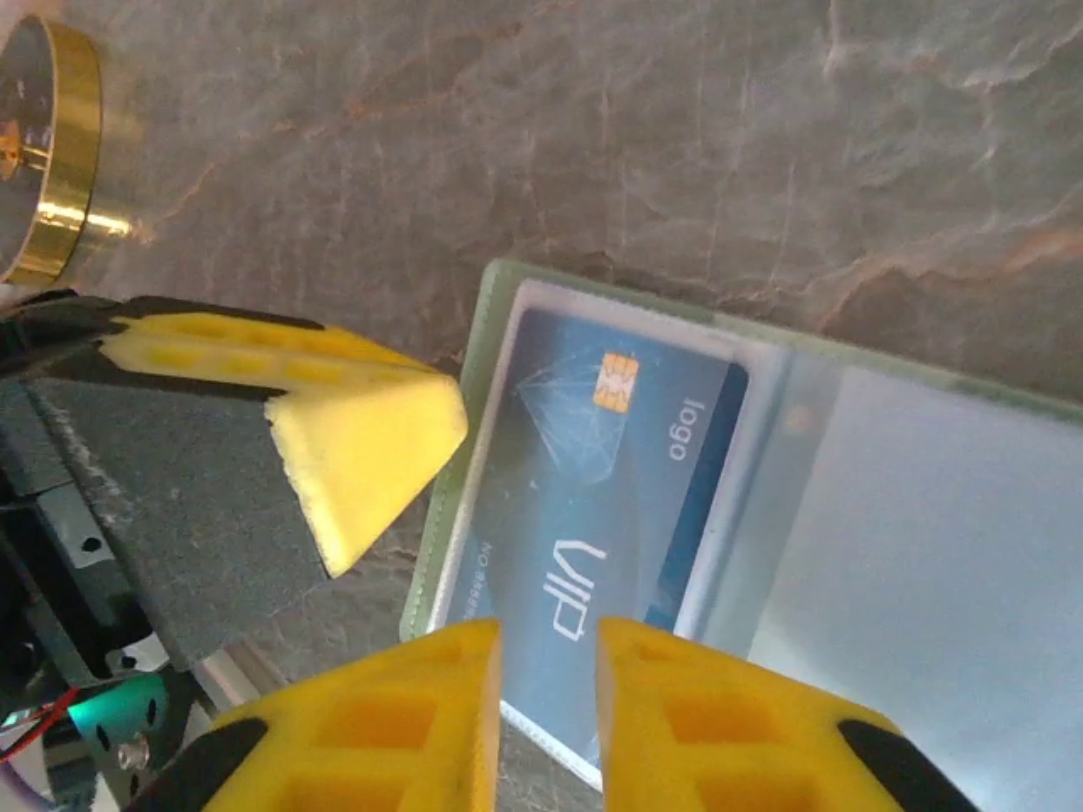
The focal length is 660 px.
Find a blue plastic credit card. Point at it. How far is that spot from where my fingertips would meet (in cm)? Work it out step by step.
Where the fingertips would meet: at (551, 649), depth ≈ 9.3 cm
Blue plastic credit card: at (615, 422), depth ≈ 13.2 cm
Ahead = object depth − fingertip depth = 13.2 − 9.3 = 3.9 cm
Right of the fingertips ≈ 1.3 cm
Down from the fingertips ≈ -3.1 cm
Total distance = √(ahead² + right² + down²) = √(3.9² + 1.3² + (-3.1)²) = 5.1 cm
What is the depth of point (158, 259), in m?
0.298
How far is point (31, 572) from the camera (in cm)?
11.2
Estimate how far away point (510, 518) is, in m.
0.148
